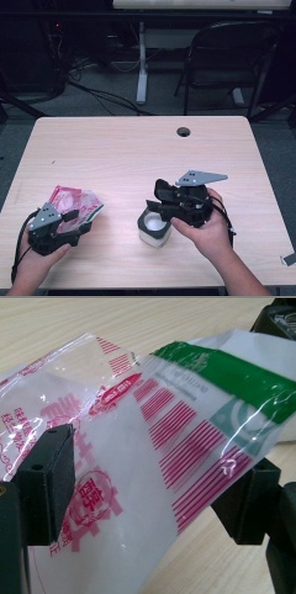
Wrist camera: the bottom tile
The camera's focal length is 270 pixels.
the spot at (x=266, y=310) camera range (metres) ... 0.199
viewer distance to the spot at (x=143, y=334) (metres) ... 0.317
the spot at (x=246, y=420) depth (from camera) (metres) ... 0.080
the spot at (x=241, y=526) z distance from camera (metres) ... 0.080
the spot at (x=283, y=440) z distance from camera (metres) ... 0.228
distance from camera to the spot at (x=261, y=440) (metres) ... 0.077
the spot at (x=260, y=523) depth estimate (metres) ... 0.080
